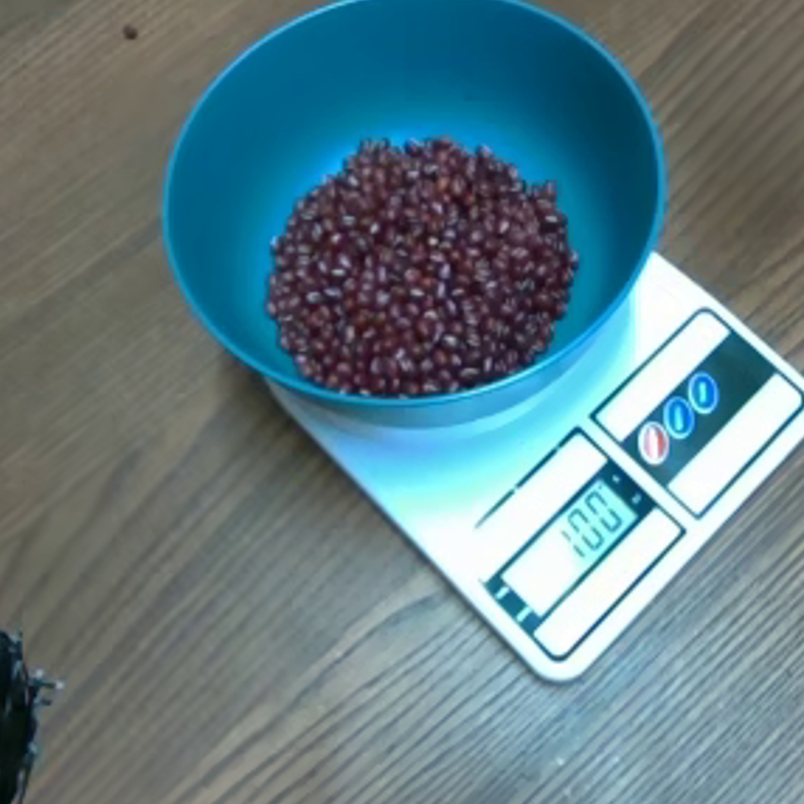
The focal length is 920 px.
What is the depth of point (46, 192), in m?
0.437
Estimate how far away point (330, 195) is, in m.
0.363
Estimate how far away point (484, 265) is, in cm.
34.4
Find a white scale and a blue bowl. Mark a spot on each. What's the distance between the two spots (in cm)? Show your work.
White scale: at (558, 498), depth ≈ 33.7 cm
Blue bowl: at (411, 63), depth ≈ 36.0 cm
Offset across the image ≈ 17.7 cm
Depth offset = 36.0 - 33.7 = 2.3 cm
Distance = √(offset across the image² + depth offset²) = √(17.7² + 2.3²) = 17.8 cm
